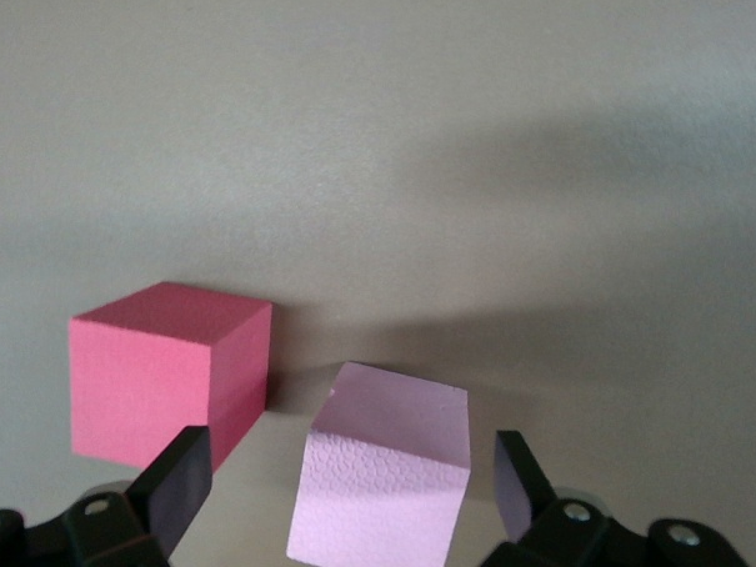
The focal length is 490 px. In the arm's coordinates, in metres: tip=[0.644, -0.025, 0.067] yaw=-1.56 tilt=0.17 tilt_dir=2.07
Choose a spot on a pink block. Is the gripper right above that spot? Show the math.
Pink block: pixel (380, 480)
Going straight down, the gripper lands at: (364, 428)
Offset right in the picture: about 0.008 m
Offset up in the picture: about -0.016 m
Picture right, in the arm's axes = (cos(yaw), sin(yaw)) = (cos(-1.56), sin(-1.56)) = (0.011, -1.000)
Picture up, in the arm's axes = (-sin(yaw), cos(yaw)) = (1.000, 0.011)
Move = offset right * picture right + offset up * picture up = 0.008 * (0.011, -1.000) + (-0.016) * (1.000, 0.011) = (-0.016, -0.008) m
Goal = tip + move = (0.644, -0.025) + (-0.016, -0.008) = (0.628, -0.033) m
Distance to move = sqrt((-0.016)^2 + (-0.008)^2) = 0.018 m
Lined up (within 0.02 m)? 0.018 < 0.02, so yes
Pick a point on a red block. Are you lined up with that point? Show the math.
Red block: pixel (168, 375)
Going straight down, the gripper lands at: (364, 428)
Offset right in the picture: about -0.074 m
Offset up in the picture: about 0.022 m
Picture right, in the arm's axes = (cos(yaw), sin(yaw)) = (cos(-1.56), sin(-1.56)) = (0.011, -1.000)
Picture up, in the arm's axes = (-sin(yaw), cos(yaw)) = (1.000, 0.011)
Move = offset right * picture right + offset up * picture up = -0.074 * (0.011, -1.000) + 0.022 * (1.000, 0.011) = (0.021, 0.074) m
Goal = tip + move = (0.644, -0.025) + (0.021, 0.074) = (0.665, 0.049) m
Distance to move = sqrt(0.021^2 + 0.074^2) = 0.077 m
Lined up (within 0.02 m)? 0.077 >= 0.02, so no
